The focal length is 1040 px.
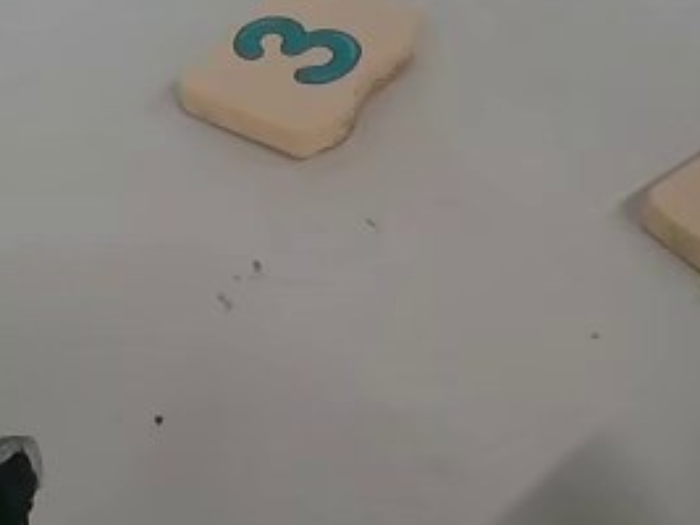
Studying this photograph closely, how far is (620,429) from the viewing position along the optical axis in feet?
0.410

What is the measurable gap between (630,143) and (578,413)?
0.051 meters

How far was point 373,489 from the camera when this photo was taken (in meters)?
0.117

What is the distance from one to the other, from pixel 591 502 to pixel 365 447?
2.7 centimetres

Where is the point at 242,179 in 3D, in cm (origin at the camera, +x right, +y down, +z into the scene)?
(-1.6, -1.2, 15.0)

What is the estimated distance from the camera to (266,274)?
13.9cm

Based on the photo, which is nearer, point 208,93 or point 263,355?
point 263,355

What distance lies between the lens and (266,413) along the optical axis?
0.123m

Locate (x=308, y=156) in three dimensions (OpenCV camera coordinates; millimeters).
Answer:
(-6, -15, 154)

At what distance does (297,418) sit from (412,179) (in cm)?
4.5

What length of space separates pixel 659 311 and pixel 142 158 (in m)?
0.076

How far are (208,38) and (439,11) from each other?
0.039 meters

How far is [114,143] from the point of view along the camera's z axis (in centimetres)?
15.4

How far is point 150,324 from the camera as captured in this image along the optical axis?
0.433 feet

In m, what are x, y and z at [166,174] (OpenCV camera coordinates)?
(-0.027, -0.013, 0.150)

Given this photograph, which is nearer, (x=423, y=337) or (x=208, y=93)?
(x=423, y=337)

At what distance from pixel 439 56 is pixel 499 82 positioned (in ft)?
0.036

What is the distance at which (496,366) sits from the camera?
13.0 cm

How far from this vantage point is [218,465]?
0.118m

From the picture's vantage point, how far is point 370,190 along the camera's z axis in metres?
0.150
